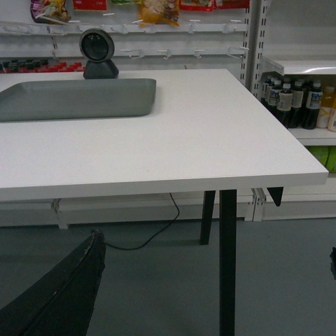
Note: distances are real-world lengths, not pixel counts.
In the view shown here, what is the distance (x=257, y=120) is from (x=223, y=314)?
1.700ft

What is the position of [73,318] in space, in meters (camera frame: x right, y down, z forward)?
(-0.026, 0.042, 0.079)

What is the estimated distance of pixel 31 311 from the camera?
67mm

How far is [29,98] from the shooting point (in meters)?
0.71

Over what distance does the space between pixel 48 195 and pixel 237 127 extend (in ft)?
1.06

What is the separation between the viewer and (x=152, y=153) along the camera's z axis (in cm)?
42.4

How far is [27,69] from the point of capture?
1.29 meters

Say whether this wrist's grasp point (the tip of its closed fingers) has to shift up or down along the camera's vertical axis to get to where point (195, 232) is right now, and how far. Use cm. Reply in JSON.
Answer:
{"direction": "down", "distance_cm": 28.9}

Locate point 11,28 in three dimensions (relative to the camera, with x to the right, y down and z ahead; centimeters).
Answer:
(-70.8, -63.3, 134.0)

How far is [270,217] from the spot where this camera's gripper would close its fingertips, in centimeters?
138.7

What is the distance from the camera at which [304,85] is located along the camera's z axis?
4.088 ft

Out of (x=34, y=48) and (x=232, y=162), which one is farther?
(x=34, y=48)

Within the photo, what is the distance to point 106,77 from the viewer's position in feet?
2.75

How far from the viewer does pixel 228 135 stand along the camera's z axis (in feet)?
1.54

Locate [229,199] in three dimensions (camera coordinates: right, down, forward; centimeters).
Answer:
(14.4, 7.2, 63.9)

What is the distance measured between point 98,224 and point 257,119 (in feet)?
3.67

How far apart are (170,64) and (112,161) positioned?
112.8 cm

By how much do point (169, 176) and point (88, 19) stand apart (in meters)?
1.23

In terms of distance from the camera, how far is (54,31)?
1.34m

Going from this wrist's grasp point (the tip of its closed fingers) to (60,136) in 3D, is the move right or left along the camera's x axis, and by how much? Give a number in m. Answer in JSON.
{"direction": "left", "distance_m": 0.199}

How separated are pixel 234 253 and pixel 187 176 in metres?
0.39

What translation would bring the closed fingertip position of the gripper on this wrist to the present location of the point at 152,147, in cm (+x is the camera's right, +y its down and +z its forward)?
(-4.1, -5.6, 34.1)

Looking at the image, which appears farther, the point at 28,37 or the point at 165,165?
the point at 28,37

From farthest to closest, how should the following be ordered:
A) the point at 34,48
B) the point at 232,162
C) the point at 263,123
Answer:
the point at 34,48
the point at 263,123
the point at 232,162

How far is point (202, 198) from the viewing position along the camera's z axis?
1.30m

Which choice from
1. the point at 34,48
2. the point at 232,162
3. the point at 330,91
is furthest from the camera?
the point at 34,48

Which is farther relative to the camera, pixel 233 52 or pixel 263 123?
pixel 233 52
